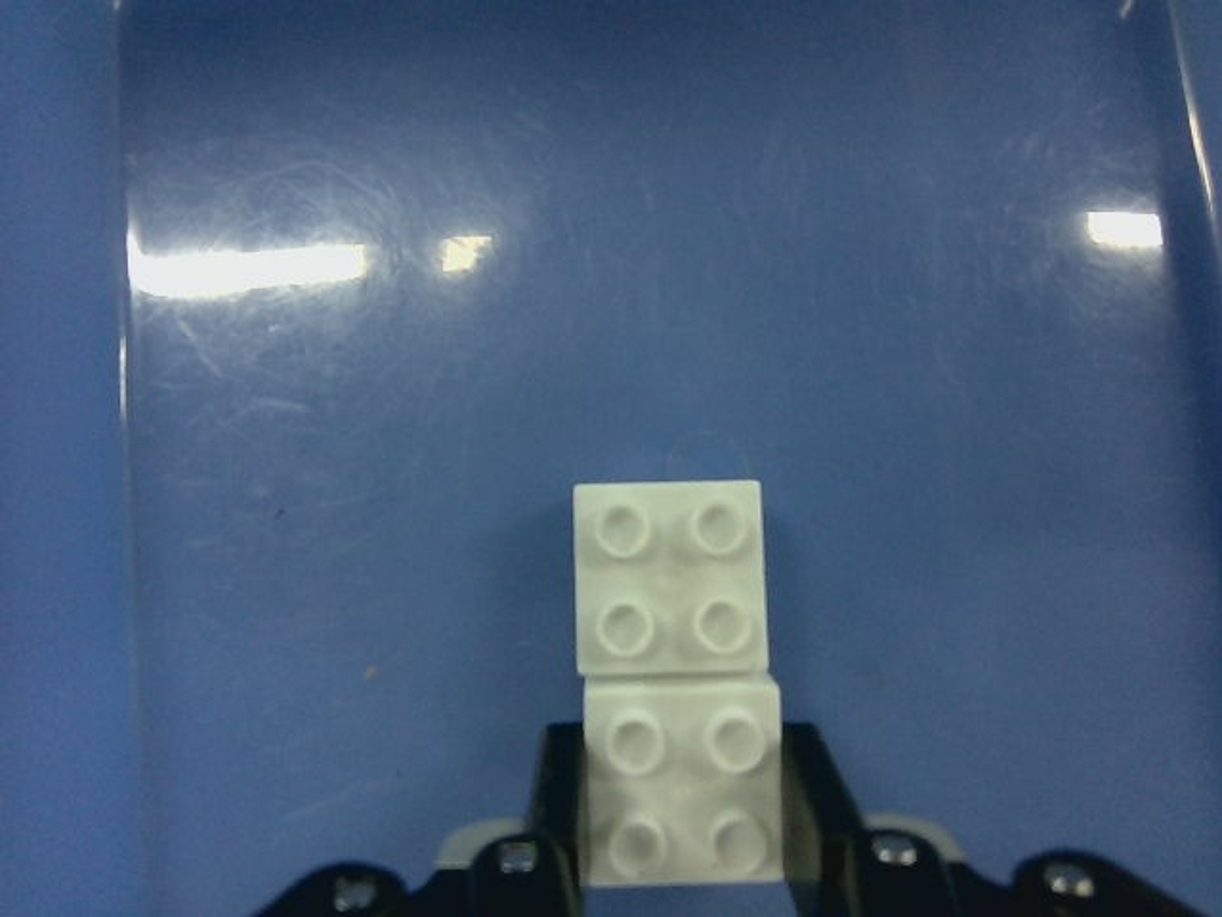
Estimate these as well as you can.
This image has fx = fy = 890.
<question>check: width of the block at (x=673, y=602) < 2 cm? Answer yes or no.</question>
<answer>No</answer>
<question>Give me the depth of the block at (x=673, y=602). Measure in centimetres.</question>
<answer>15</answer>
